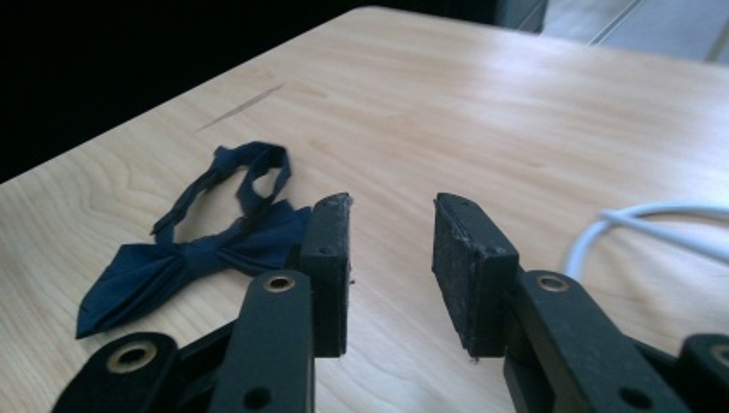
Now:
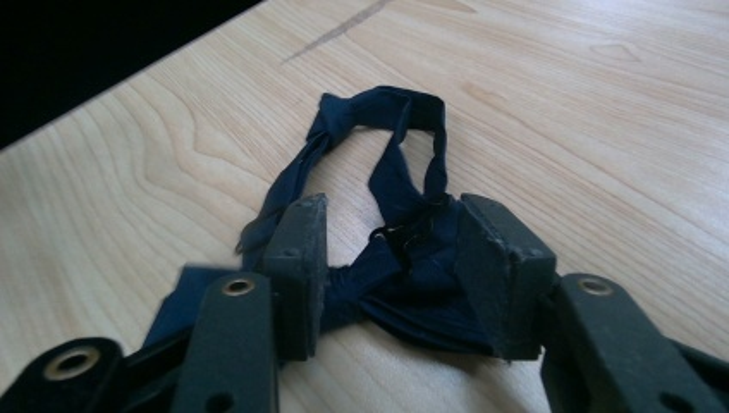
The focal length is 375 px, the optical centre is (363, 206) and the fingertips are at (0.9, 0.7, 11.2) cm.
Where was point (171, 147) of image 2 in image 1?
[110, 187]
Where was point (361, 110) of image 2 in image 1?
[242, 156]
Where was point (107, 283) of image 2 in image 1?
[59, 271]
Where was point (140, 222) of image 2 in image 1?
[84, 234]
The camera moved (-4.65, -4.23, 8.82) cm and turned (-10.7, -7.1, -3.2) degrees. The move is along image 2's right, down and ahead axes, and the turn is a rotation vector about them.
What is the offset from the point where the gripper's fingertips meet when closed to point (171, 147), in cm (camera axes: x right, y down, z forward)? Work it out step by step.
In image 1: (110, 187)
Lens distortion: small
Without the rotation = (110, 187) rotated by (10.7, 7.1, 3.2) degrees = (170, 107)
Parallax in y = 107 - 147 = -40 px
Pixels from centre = 107 - 206 = -99 px
Depth = (focal length * move down - pixels from centre * move ahead) / parallax = (375 * (-4.23) - (-99) * 8.82) / (-40) = (-1586.25 - (-873.18)) / (-40) = -713.07 / (-40) = 17.8 cm
Right of the camera = (x - centre x) * depth / focal length = (171 - 363) * 17.8 / 375 = -9.1 cm
Down from the camera = (y - centre y) * depth / focal length = (147 - 206) * 17.8 / 375 = -2.8 cm
Offset = (right, down, depth) - fingertips = (-9.1, -2.8, 17.8) - (0.9, 0.7, 11.2) = (-10.0, -3.5, 6.6) cm
Between the fingers? no
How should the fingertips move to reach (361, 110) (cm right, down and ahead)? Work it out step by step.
In image 1: (242, 156)
Lens distortion: small
Without the rotation = (242, 156) rotated by (10.7, 7.1, 3.2) degrees = (292, 79)
Parallax in x = 292 - 361 = -69 px
Pixels from centre = 292 - 363 = -71 px
Depth = (focal length * move right - pixels from centre * move ahead) / parallax = (375 * (-4.65) - (-71) * 8.82) / (-69) = (-1743.75 - (-626.22)) / (-69) = -1117.53 / (-69) = 16.2 cm
Right of the camera = (x - centre x) * depth / focal length = (361 - 363) * 16.2 / 375 = -0.1 cm
Down from the camera = (y - centre y) * depth / focal length = (110 - 206) * 16.2 / 375 = -4.1 cm
Offset = (right, down, depth) - fingertips = (-0.1, -4.1, 16.2) - (0.9, 0.7, 11.2) = (-1.0, -4.8, 5.0) cm
Between the fingers? no
